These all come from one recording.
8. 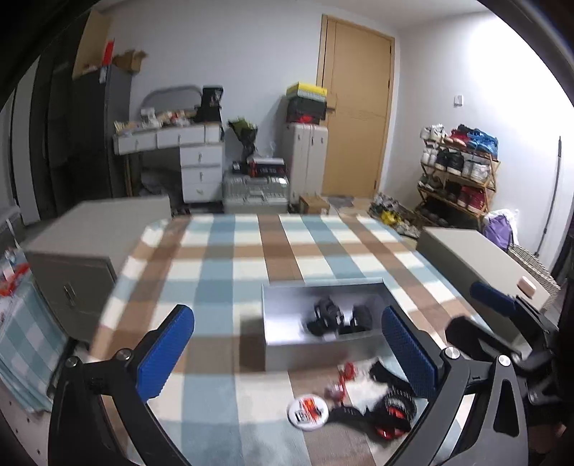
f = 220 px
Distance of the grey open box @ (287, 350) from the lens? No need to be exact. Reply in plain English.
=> The depth is 21 cm.
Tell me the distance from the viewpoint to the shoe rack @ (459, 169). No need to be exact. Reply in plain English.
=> About 111 cm from the camera.
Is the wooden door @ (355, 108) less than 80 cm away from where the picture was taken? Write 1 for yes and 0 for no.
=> 0
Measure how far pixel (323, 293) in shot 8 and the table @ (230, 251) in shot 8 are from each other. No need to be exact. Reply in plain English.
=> My estimate is 24 cm.
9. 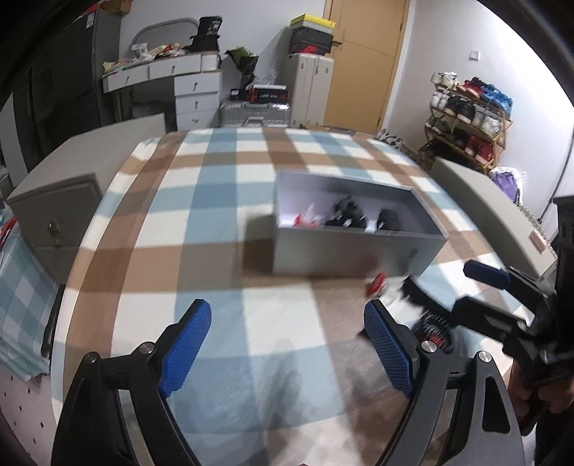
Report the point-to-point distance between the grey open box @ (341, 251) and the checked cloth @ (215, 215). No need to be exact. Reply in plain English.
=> 16 cm or so.
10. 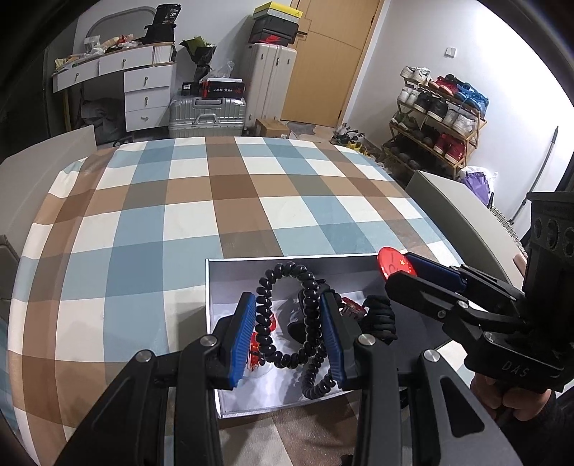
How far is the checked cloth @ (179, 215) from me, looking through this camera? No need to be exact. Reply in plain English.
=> Looks like 24 cm.
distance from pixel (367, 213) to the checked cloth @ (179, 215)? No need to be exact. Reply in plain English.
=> roughly 28 cm
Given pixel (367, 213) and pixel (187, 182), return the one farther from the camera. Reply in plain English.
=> Pixel (367, 213) is more distant.
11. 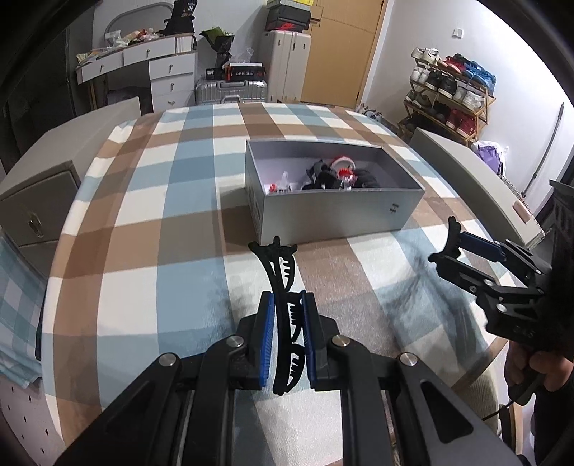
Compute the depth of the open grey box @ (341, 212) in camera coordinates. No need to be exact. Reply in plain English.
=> I'd say 19 cm.
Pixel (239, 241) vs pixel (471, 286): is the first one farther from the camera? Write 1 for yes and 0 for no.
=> 1
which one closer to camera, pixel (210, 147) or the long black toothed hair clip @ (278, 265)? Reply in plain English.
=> Should be the long black toothed hair clip @ (278, 265).
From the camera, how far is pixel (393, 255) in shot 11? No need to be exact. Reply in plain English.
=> Maybe 22 cm.
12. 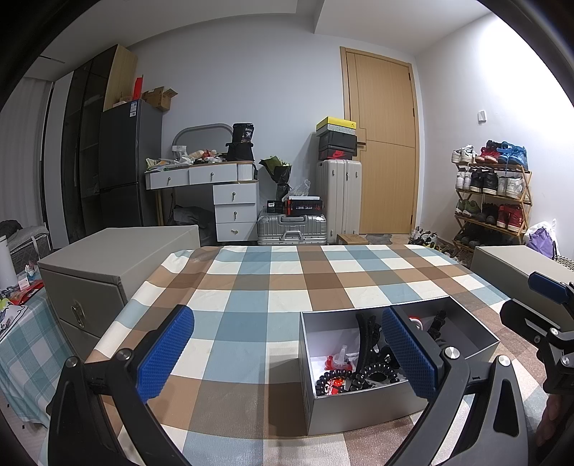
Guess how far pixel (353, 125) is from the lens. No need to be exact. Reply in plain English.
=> Around 158 cm.
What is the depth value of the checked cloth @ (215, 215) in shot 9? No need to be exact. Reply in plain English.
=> Looks like 26 cm.
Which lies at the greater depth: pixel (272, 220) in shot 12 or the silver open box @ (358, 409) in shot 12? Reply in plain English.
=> Pixel (272, 220) in shot 12 is the farther one.
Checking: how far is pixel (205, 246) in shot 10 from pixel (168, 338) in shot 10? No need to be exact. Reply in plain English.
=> They're about 10 cm apart.
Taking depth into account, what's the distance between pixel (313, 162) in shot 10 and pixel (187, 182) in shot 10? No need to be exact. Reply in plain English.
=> Roughly 25 cm.
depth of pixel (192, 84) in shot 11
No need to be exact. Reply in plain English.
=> Pixel (192, 84) in shot 11 sits about 117 cm away.
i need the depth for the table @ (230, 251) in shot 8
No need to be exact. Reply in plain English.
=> It's roughly 46 cm from the lens.
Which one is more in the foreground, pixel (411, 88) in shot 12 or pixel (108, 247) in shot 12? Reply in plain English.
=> Closer: pixel (108, 247) in shot 12
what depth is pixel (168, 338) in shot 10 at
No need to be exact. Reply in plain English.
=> Looks like 15 cm.
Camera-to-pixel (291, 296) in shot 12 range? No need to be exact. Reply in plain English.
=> It's roughly 34 cm from the lens.
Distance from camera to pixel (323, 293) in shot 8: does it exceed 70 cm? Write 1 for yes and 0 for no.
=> 0
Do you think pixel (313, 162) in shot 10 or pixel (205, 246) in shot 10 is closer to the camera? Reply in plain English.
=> The nearer one is pixel (205, 246) in shot 10.
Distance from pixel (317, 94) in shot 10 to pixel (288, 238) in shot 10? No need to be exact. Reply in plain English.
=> Just about 223 cm.
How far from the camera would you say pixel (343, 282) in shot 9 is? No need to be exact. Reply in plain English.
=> Looks like 22 cm.
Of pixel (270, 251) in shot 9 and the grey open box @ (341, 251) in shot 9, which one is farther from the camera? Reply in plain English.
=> I think pixel (270, 251) in shot 9.
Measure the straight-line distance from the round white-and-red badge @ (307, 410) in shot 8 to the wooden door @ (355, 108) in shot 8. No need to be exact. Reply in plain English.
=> Straight line: 250 cm.
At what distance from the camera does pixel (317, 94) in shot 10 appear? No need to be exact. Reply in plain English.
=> Roughly 185 cm from the viewpoint.
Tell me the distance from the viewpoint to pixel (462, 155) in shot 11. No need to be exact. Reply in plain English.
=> About 44 cm.
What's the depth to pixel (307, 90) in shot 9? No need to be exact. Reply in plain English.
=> About 134 cm from the camera.
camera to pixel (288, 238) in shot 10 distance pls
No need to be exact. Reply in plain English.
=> It's roughly 26 cm from the lens.
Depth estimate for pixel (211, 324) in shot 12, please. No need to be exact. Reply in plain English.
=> Its depth is about 27 cm.
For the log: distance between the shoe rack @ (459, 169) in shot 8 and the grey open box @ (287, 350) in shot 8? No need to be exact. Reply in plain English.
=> Around 162 cm, point to point.
